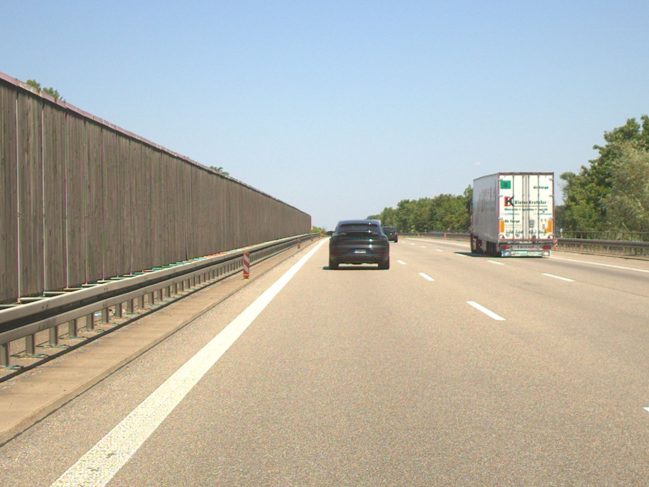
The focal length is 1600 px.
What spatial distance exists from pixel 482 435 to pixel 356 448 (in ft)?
3.94

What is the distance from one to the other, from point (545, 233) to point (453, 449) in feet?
205

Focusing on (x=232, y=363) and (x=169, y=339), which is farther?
(x=169, y=339)

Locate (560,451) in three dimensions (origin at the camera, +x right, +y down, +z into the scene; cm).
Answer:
(160, 141, 1082)

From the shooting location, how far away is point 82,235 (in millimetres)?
25781

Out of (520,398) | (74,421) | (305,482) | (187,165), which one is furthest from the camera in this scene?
(187,165)

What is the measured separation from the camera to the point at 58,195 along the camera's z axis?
78.1ft

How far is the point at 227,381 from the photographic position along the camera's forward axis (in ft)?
50.7

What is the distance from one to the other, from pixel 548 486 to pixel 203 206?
123ft

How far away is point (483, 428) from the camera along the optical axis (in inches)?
477

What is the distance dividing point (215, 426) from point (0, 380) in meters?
3.35

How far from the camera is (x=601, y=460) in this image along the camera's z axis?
1044 cm

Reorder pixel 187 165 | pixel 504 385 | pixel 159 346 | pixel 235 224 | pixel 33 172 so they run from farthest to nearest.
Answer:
1. pixel 235 224
2. pixel 187 165
3. pixel 33 172
4. pixel 159 346
5. pixel 504 385

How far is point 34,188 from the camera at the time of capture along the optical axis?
2200 cm

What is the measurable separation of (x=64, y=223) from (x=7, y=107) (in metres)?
4.13

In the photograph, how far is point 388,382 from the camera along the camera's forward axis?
15.6 meters

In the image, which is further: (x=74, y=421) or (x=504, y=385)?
(x=504, y=385)

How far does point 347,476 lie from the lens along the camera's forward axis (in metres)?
9.78

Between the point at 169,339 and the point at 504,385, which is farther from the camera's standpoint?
the point at 169,339

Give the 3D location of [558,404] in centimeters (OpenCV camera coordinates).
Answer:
(203, 139, 1381)

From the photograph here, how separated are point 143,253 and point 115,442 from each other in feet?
74.9

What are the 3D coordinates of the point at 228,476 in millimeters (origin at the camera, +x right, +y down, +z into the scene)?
(-577, 1395, 9672)

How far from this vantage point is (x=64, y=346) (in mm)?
18322
